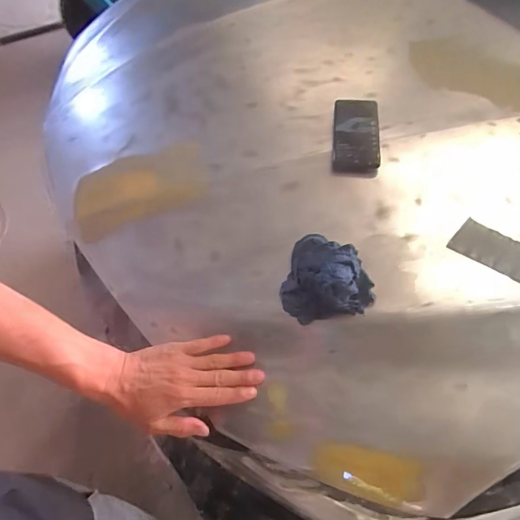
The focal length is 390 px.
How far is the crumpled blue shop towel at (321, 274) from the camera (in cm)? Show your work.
Opposite edges: (281, 285), (374, 285)
Actual span parallel to the image plane ≈ 12.5 cm
Span in pixels = 374 − 281 = 93 px
Distance from the camera = focal length × actual span / span in pixels = 390 × 12.5 / 93 = 52.4 cm
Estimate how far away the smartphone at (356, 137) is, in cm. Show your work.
Opposite edges: (358, 99), (355, 174)
Actual span parallel to the image plane ≈ 12.9 cm
Span in pixels = √((358 − 355)² + (174 − 99)²) = 75 px
Distance from the camera = focal length × actual span / span in pixels = 390 × 12.9 / 75 = 67.1 cm
